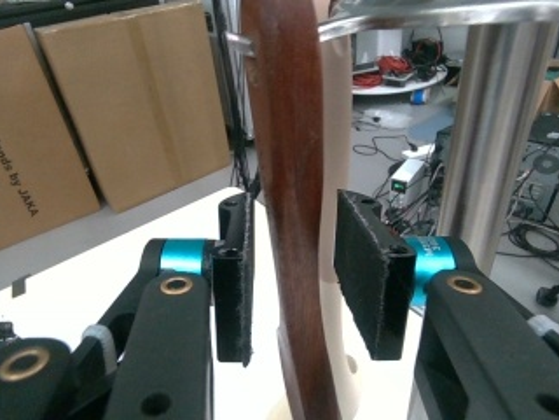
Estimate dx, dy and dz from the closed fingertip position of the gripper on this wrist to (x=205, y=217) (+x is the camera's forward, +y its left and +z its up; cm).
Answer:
(61.8, 14.7, -0.9)

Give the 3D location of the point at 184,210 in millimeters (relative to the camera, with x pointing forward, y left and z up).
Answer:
(761, 194, -2)

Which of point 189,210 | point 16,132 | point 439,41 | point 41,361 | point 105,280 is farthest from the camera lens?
point 439,41

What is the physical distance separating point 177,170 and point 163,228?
1442 millimetres

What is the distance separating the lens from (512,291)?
4.441ft

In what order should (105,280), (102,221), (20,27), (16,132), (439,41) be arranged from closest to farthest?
1. (105,280)
2. (20,27)
3. (16,132)
4. (102,221)
5. (439,41)

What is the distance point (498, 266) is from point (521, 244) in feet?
0.51

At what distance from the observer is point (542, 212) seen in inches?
61.44

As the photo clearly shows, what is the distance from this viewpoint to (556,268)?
140.8 cm

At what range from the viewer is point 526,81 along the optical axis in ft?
0.31

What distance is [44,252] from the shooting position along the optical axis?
173.7 cm

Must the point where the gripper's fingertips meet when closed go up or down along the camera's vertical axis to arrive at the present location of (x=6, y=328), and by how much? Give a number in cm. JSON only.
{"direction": "down", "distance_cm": 11.9}

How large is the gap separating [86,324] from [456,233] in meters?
0.54

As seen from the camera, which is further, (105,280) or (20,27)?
(20,27)

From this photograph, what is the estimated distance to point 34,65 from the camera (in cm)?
157.0

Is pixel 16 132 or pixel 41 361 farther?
pixel 16 132

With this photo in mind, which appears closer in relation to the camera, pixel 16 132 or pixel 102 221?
pixel 16 132

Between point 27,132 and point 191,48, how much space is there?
86.5cm

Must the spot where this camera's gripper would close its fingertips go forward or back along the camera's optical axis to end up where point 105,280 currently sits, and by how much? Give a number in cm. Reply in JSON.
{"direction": "forward", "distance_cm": 48.3}

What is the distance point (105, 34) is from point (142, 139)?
1.651 ft

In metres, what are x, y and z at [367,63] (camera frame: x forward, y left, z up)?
(2.962, -0.675, 1.125)

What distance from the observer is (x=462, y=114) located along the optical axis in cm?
10.6

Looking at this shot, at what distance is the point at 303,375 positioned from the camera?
129 mm

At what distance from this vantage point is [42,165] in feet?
5.72

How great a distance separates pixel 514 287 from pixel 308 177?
1.54 metres

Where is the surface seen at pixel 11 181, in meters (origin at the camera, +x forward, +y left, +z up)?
(1.684, 1.247, 0.134)

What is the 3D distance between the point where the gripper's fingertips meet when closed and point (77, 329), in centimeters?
52.2
